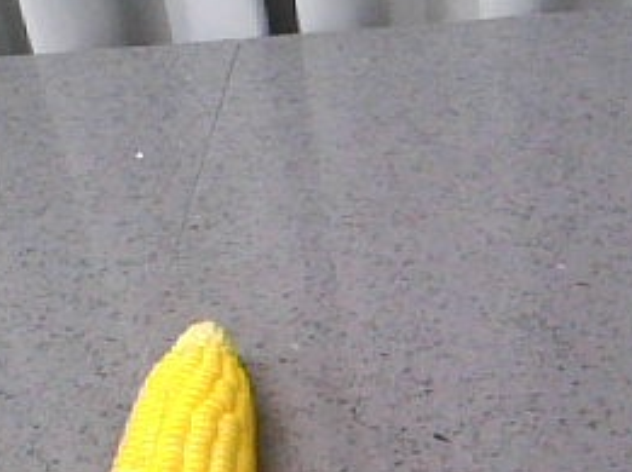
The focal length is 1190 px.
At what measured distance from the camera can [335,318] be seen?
505 millimetres

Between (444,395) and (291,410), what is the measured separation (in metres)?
0.059

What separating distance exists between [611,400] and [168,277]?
0.209 meters

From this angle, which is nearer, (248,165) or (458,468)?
(458,468)

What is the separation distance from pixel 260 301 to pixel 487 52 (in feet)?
0.829

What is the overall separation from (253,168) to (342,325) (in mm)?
144

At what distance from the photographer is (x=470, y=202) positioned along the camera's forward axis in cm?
56.4

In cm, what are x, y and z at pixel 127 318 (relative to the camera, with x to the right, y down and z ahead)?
(-8.2, 3.6, 52.4)

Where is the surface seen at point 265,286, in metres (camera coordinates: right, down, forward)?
(-0.023, 0.022, 0.531)

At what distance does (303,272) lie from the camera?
53.6 centimetres

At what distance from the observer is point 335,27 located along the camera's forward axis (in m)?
0.758

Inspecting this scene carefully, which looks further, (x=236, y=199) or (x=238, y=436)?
(x=236, y=199)

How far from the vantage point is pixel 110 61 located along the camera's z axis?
746 millimetres

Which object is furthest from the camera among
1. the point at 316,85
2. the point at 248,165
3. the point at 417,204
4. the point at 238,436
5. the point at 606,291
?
the point at 316,85

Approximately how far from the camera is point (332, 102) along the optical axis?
26.13 inches

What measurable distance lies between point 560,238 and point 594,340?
71 mm

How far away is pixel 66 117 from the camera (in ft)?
2.265

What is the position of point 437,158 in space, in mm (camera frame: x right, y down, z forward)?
(61, -39, 601)

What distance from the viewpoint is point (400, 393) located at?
46.2 centimetres

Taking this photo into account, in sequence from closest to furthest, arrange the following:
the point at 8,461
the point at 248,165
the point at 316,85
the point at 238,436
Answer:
the point at 238,436 < the point at 8,461 < the point at 248,165 < the point at 316,85

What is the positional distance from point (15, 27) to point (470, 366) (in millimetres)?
464

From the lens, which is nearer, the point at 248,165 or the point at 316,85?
the point at 248,165

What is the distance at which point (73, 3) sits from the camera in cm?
76.5
